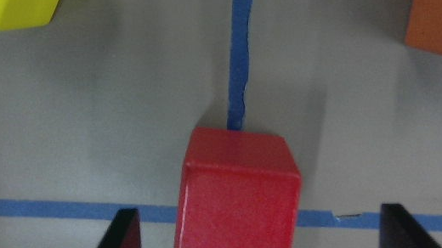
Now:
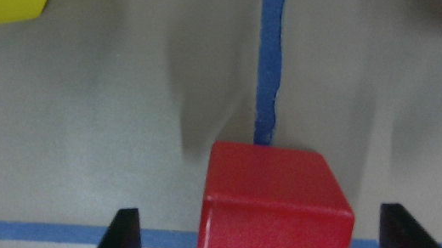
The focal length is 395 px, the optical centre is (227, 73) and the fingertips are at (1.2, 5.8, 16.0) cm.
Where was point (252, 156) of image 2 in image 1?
[224, 138]
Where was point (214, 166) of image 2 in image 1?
[193, 144]
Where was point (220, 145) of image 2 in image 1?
[199, 130]
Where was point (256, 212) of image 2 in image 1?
[225, 175]
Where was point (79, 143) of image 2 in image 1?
[80, 131]
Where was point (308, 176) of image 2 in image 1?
[269, 150]
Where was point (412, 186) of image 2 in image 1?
[358, 164]
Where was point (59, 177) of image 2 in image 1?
[62, 160]
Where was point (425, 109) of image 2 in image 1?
[367, 100]
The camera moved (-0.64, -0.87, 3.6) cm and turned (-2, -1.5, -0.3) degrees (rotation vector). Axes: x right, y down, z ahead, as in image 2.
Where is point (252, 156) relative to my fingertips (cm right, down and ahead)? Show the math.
Same point in image 1: (224, 138)
Lens distortion: small
With the camera's turn undone = (224, 138) rotated by (2, 1.5, 0.3) degrees = (234, 124)
Parallax in y = 124 - 156 = -32 px
Pixels from centre = 124 - 73 = 51 px
Depth = (focal length × move down - pixels from centre × move ahead) / parallax = (395 × (-0.87) - 51 × 3.6) / (-32) = (-343.65 - 183.6) / (-32) = -527.25 / (-32) = 16.5 cm
Right of the camera = (x - centre x) × depth / focal length = (252 - 227) × 16.5 / 395 = 1.0 cm
Down from the camera = (y - centre y) × depth / focal length = (156 - 73) × 16.5 / 395 = 3.5 cm
From the fingertips = (right, down, depth) - fingertips = (1.0, 3.5, 16.5) - (1.2, 5.8, 16.0) = (-0.2, -2.3, 0.5) cm
Between the fingers? no
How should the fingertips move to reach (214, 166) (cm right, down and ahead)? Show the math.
Same point in image 1: (193, 144)
Lens distortion: small
With the camera's turn undone = (193, 144) rotated by (2, 1.5, 0.3) degrees = (203, 130)
Parallax in y = 130 - 166 = -36 px
Pixels from centre = 130 - 73 = 57 px
Depth = (focal length × move down - pixels from centre × move ahead) / parallax = (395 × (-0.87) - 57 × 3.6) / (-36) = (-343.65 - 205.2) / (-36) = -548.85 / (-36) = 15.2 cm
Right of the camera = (x - centre x) × depth / focal length = (214 - 227) × 15.2 / 395 = -0.5 cm
Down from the camera = (y - centre y) × depth / focal length = (166 - 73) × 15.2 / 395 = 3.6 cm
From the fingertips = (right, down, depth) - fingertips = (-0.5, 3.6, 15.2) - (1.2, 5.8, 16.0) = (-1.7, -2.2, -0.8) cm
Between the fingers? no
